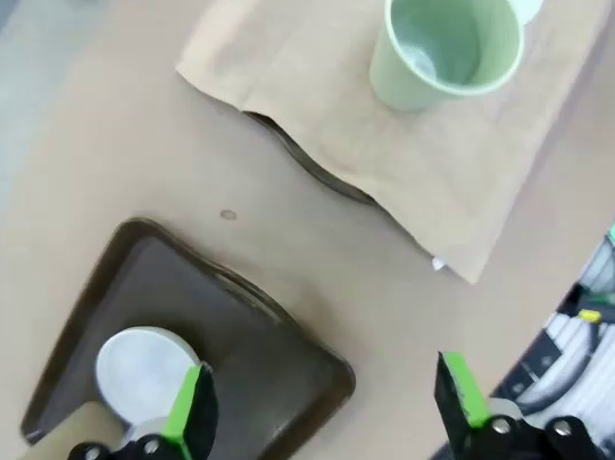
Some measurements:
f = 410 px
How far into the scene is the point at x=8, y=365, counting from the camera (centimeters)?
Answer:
approximately 42.7 centimeters
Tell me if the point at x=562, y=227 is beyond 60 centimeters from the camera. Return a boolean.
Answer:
false
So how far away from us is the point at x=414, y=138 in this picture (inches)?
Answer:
approximately 14.7 inches
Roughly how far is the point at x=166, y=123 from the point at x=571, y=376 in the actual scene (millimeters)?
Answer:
approximately 716 millimeters
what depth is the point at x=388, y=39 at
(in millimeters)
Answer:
approximately 219 millimeters
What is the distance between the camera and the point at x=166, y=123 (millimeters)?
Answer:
approximately 381 millimeters
